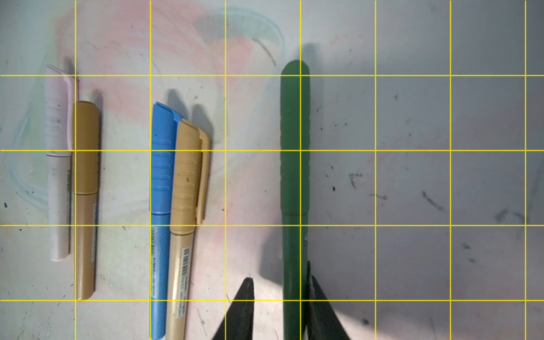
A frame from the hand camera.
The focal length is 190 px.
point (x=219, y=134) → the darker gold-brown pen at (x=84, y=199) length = 0.11 m.
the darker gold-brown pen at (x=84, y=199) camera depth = 0.13 m.
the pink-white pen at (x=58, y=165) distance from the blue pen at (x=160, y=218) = 0.11 m.
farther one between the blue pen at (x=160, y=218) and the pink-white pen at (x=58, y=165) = The pink-white pen.
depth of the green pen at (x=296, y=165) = 0.08 m.
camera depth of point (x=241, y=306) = 0.07 m.
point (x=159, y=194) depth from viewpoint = 0.11 m.
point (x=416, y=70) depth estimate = 0.08 m.
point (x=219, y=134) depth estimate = 0.11 m.
